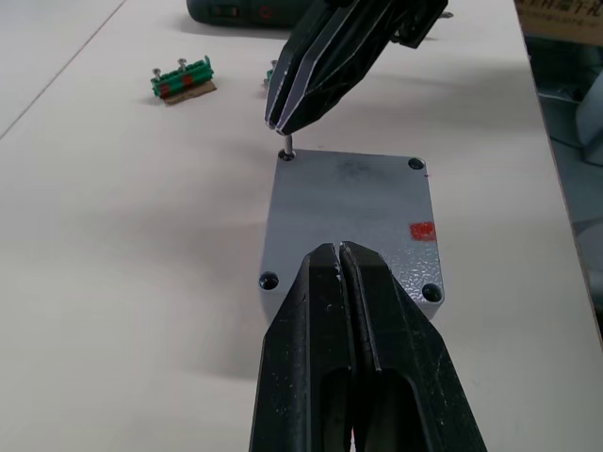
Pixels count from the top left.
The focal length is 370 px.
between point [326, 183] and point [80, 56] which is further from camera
Point [80, 56].
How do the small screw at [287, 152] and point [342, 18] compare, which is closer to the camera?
Point [342, 18].
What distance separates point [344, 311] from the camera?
Around 6.7 cm.
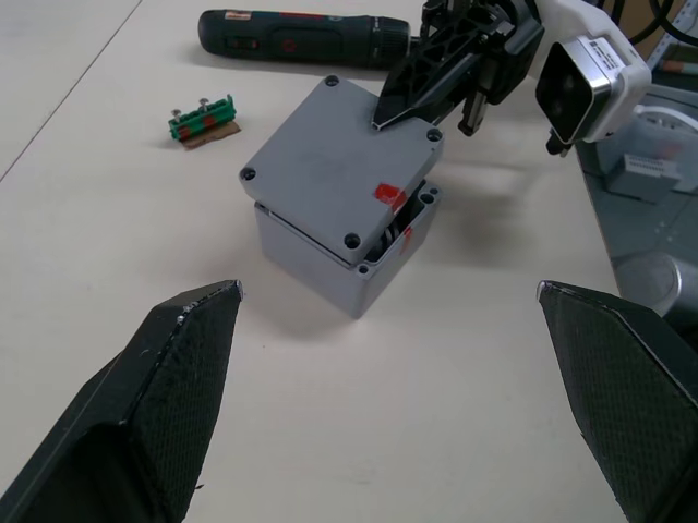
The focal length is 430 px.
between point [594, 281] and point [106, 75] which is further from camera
Point [106, 75].
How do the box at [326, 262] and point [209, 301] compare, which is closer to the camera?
Point [209, 301].
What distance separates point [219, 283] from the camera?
Around 9.8 cm.
